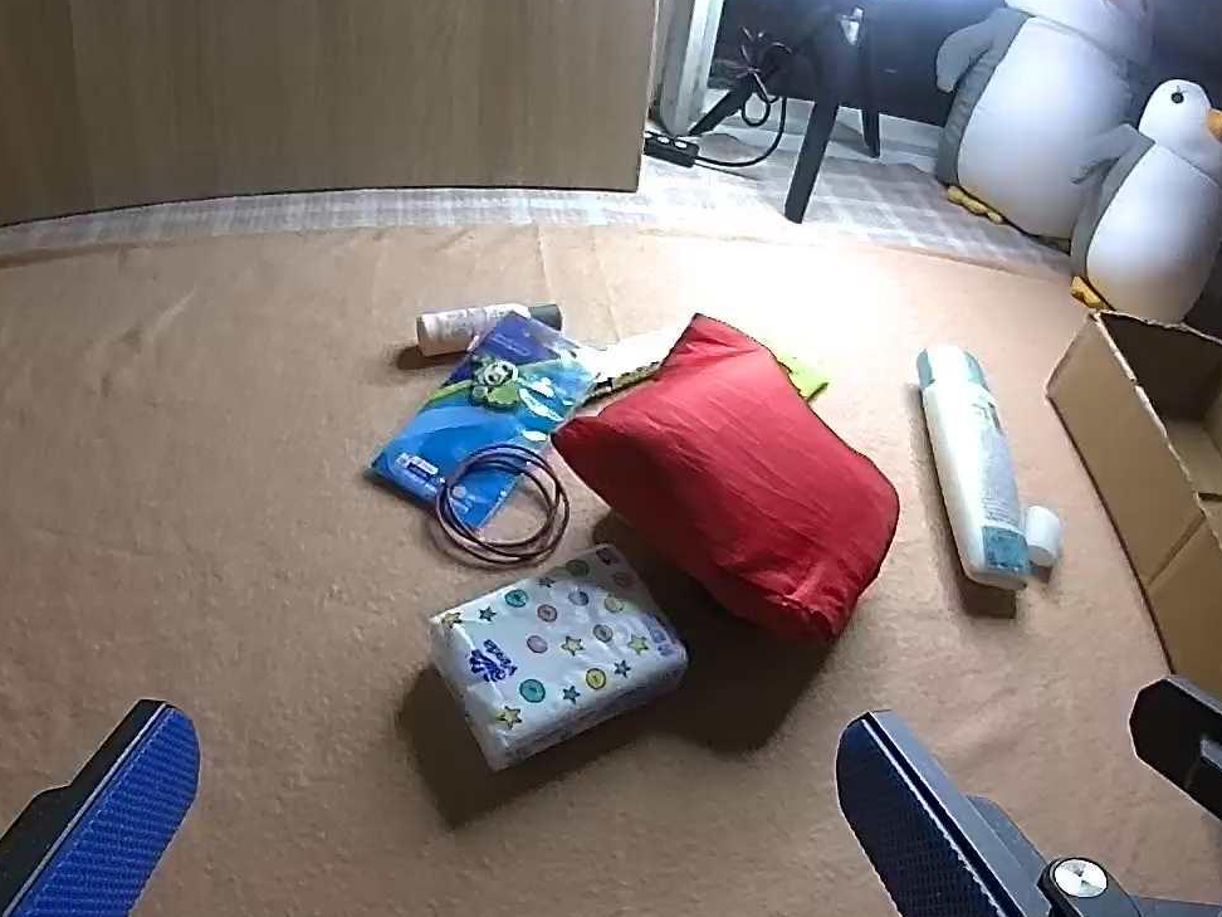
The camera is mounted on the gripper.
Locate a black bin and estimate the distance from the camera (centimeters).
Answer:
No black bin in view, so I can't say.
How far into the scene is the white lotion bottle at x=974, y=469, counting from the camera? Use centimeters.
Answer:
About 32.4 cm from the camera.
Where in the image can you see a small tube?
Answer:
x=478, y=322
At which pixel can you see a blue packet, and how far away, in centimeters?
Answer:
x=484, y=408, 34.7 cm
